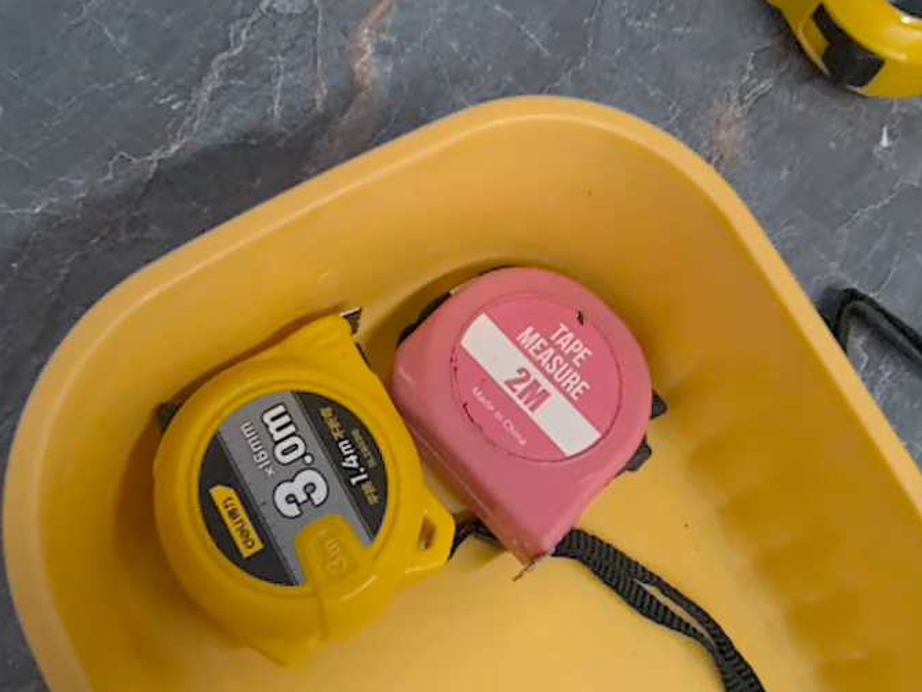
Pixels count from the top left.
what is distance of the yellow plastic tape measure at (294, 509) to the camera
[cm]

19.8 cm

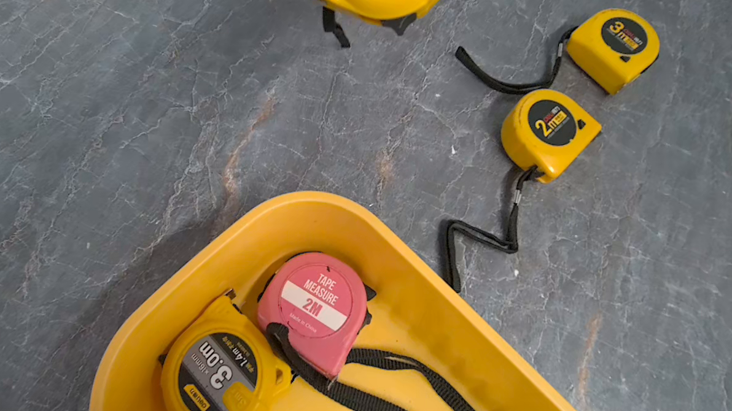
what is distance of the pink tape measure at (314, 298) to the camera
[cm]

23.4 cm

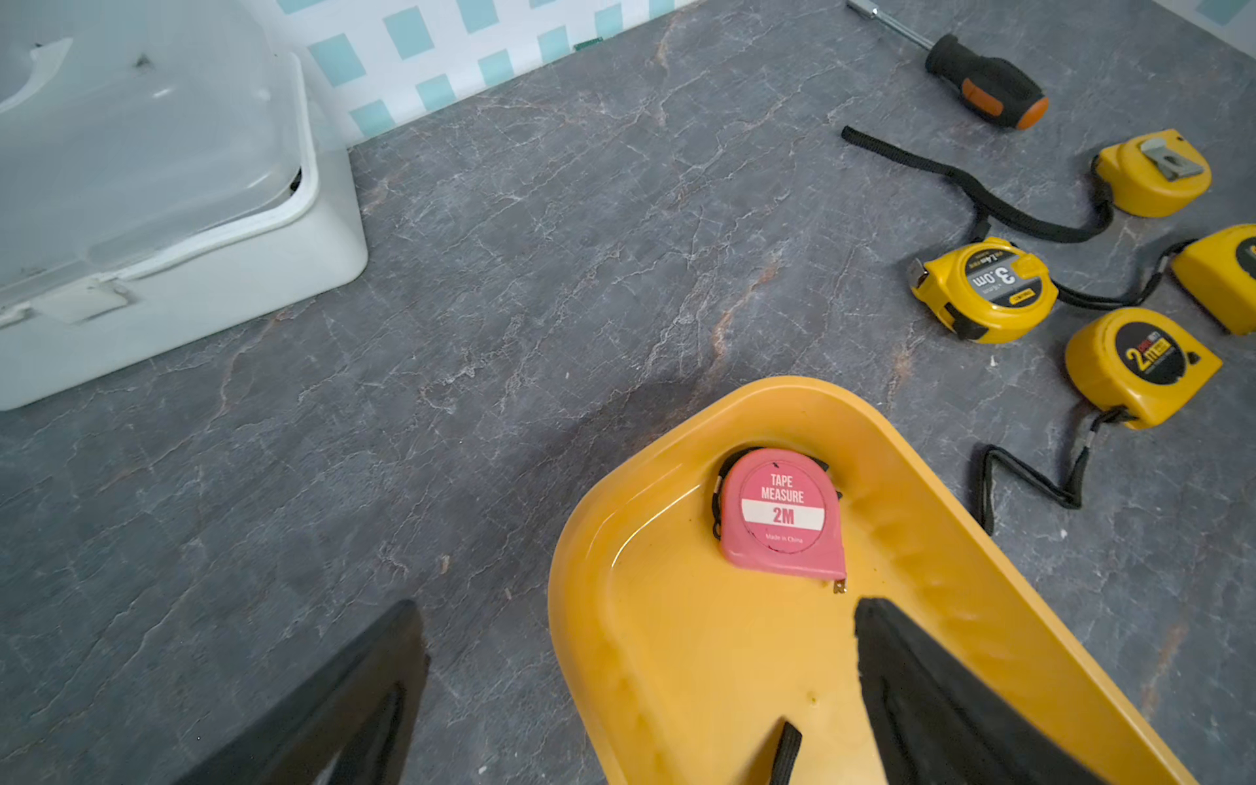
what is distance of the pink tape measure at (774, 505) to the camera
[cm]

21.9 cm

